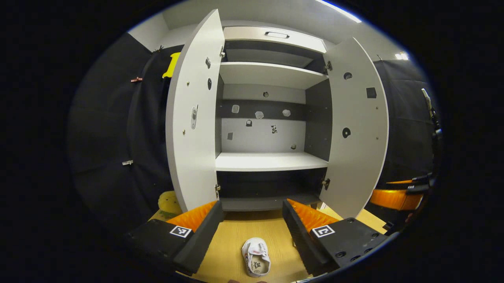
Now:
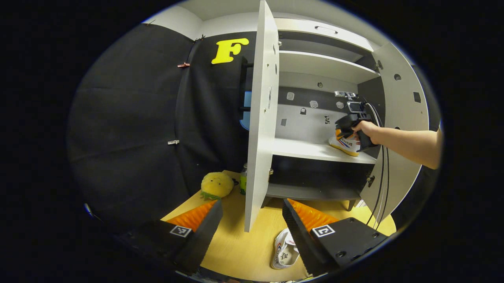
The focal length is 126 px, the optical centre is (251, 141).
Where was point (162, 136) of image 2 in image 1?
[116, 156]
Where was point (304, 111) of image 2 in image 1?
[249, 123]
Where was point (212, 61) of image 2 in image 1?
[163, 75]
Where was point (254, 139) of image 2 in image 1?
[172, 163]
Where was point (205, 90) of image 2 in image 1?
[154, 106]
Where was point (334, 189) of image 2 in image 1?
[291, 197]
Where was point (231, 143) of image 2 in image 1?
hidden
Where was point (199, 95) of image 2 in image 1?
[148, 112]
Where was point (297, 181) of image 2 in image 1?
[250, 194]
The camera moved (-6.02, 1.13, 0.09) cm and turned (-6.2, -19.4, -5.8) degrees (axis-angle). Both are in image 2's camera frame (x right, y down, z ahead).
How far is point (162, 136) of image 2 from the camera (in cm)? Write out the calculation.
In image 1: (116, 156)
Lens distortion: too large to triangulate
Depth ≈ 70.9 cm
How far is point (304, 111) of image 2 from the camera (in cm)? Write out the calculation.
In image 1: (249, 123)
Lens distortion: too large to triangulate
Depth ≈ 62.4 cm
